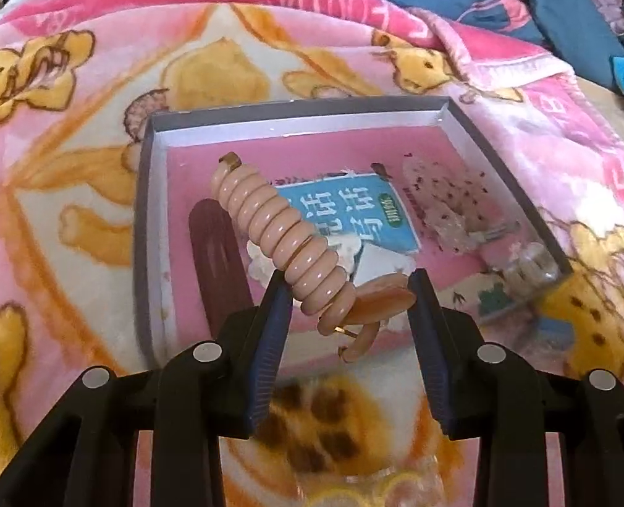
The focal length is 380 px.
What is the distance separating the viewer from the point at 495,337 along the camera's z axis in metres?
0.26

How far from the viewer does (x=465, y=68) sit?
420mm

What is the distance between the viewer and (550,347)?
0.22 metres

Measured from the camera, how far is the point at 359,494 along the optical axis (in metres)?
0.18

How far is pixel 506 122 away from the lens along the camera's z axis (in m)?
0.38

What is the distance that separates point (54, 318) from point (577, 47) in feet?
2.71

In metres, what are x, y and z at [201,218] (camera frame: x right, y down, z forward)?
(-0.079, -0.023, 0.264)

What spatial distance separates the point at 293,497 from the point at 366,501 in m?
0.04

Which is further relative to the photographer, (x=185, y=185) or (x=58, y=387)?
(x=185, y=185)

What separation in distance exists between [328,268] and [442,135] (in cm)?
32.1

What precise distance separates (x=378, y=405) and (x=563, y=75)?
58.9 cm

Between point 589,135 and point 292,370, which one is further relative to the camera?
point 589,135

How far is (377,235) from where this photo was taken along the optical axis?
29.2cm

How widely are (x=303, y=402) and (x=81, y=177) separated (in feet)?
0.84

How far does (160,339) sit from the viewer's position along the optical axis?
22.2cm

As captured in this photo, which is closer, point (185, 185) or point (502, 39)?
point (185, 185)

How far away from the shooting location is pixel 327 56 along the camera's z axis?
0.41m

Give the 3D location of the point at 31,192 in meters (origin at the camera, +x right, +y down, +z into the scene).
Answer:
(-0.252, -0.041, 0.269)

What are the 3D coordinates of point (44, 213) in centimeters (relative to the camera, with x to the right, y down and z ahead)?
(-22.6, -2.2, 26.2)

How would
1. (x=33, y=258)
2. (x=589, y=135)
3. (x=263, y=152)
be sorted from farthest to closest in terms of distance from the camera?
(x=589, y=135) > (x=263, y=152) > (x=33, y=258)

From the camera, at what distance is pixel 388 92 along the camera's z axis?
410 millimetres

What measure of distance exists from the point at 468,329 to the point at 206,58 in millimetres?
439

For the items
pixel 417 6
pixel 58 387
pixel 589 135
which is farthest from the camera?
pixel 417 6
